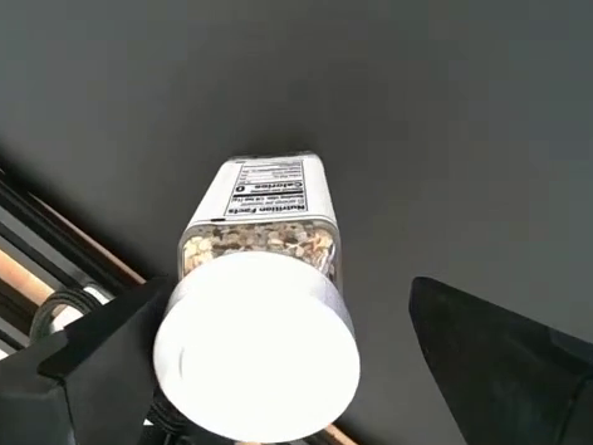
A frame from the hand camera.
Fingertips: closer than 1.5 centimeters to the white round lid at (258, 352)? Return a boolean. false
